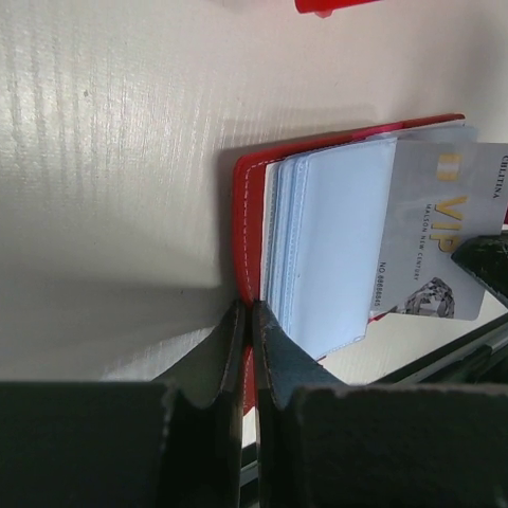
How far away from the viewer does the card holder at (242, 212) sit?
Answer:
Close to 12.7 cm.
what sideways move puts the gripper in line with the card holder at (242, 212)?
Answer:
Something like 0.2 cm left.
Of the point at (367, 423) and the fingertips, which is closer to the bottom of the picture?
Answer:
The point at (367, 423) is nearer the bottom of the picture than the fingertips.
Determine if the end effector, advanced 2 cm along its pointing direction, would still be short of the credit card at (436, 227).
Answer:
Yes
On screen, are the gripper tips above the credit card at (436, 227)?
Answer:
No.
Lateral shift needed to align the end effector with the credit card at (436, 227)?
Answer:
Maybe 8.0 cm right.
